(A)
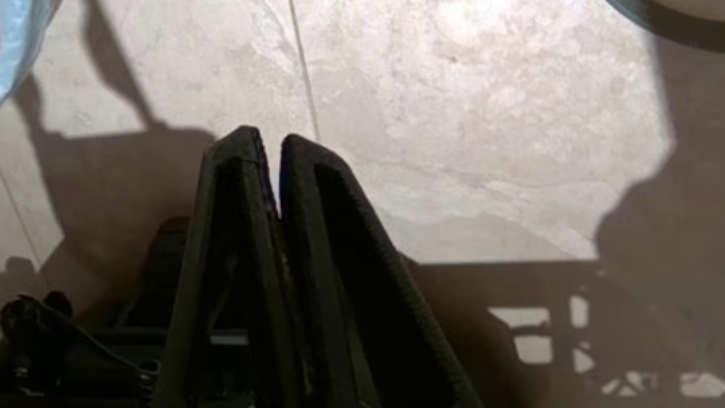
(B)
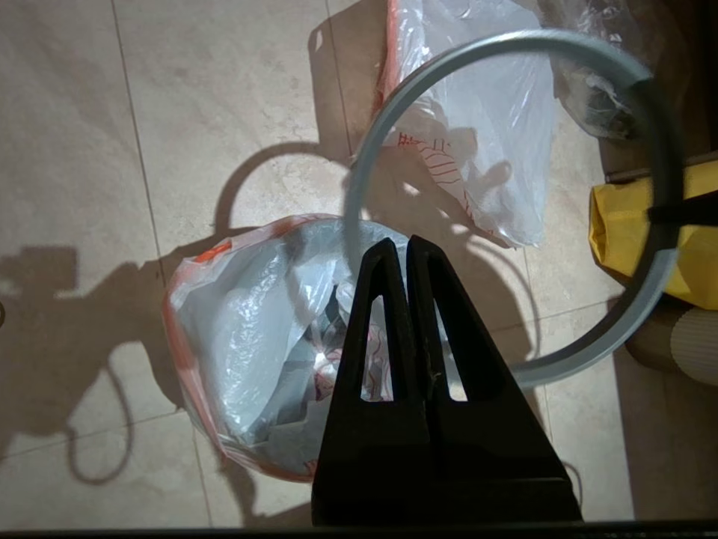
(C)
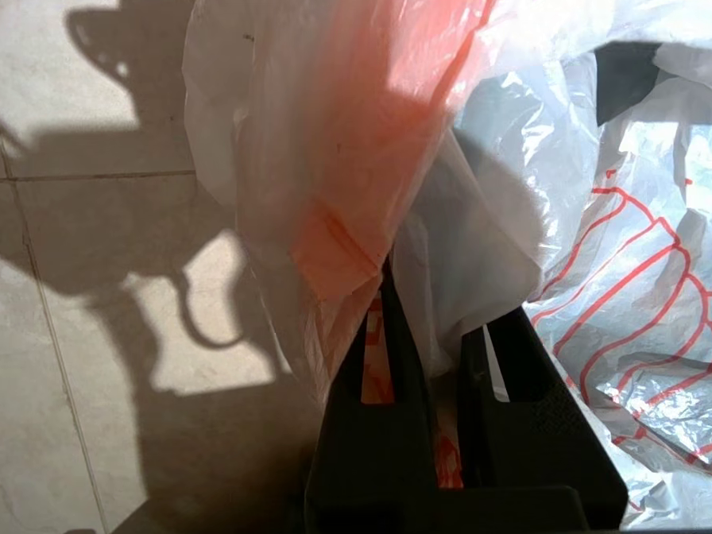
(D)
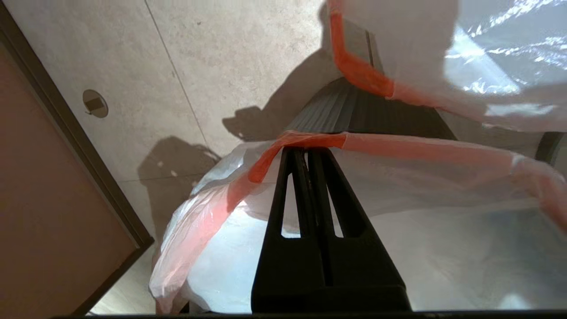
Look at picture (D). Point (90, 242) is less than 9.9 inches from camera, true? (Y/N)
N
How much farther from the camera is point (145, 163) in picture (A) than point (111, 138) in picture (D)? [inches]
4.6
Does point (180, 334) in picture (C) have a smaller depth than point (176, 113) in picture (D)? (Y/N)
Y
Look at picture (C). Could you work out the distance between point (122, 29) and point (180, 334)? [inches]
8.9
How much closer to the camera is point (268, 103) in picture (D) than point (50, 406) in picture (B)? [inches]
7.4
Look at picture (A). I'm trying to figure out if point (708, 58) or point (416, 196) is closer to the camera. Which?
point (708, 58)
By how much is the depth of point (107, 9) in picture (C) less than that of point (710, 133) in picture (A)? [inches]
12.5
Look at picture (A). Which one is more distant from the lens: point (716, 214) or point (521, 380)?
point (521, 380)
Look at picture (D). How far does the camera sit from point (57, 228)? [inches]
22.6
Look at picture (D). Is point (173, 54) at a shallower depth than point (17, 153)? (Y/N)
Y
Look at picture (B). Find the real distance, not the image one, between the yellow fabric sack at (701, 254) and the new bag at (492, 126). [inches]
16.5
